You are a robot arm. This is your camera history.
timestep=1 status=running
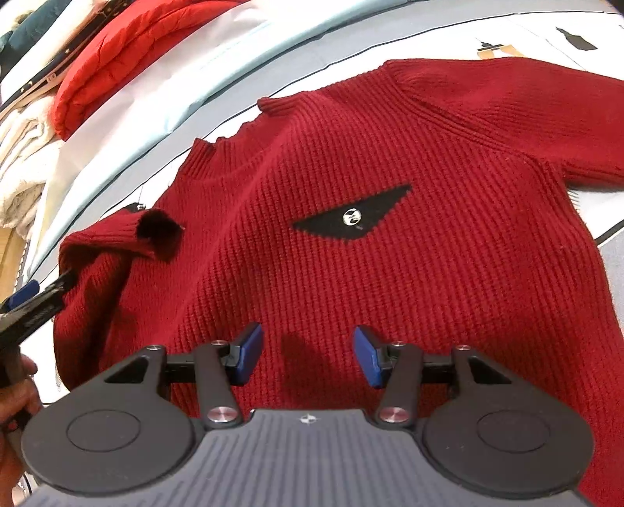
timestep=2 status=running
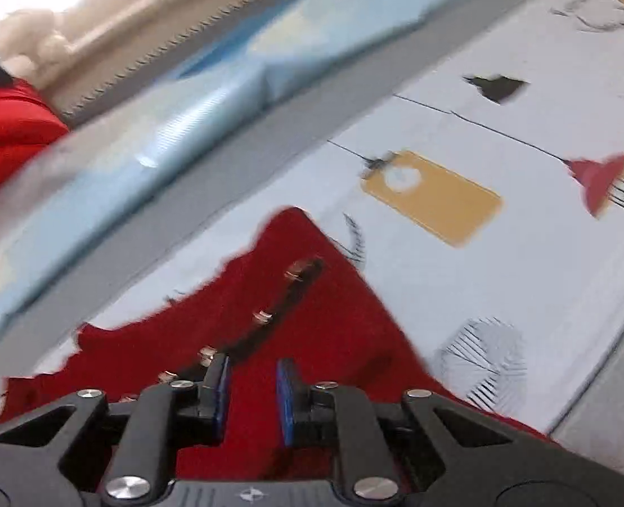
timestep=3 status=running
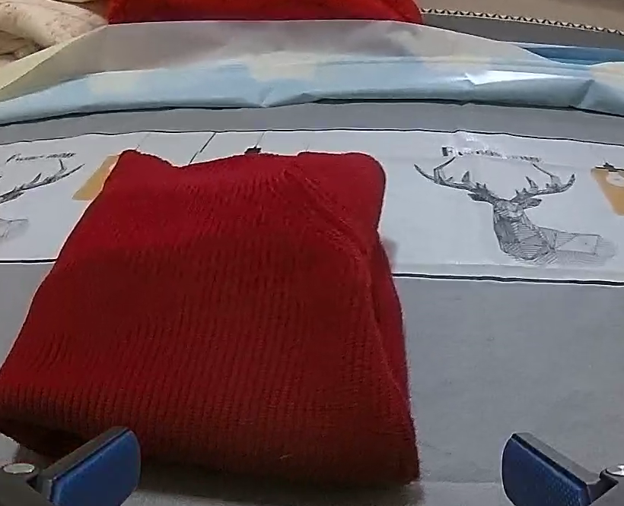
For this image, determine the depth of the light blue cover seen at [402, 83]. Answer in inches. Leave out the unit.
33.9
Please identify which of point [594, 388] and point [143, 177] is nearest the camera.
point [594, 388]
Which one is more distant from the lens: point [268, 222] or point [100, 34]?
point [100, 34]
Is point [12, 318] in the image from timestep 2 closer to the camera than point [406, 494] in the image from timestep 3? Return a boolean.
False
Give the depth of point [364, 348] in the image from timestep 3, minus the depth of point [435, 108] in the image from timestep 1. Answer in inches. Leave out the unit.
4.4
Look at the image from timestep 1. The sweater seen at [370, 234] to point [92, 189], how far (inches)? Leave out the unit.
24.7
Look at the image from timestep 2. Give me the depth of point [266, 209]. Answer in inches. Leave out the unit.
14.9
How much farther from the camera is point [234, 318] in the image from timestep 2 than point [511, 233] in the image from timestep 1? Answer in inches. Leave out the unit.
5.2
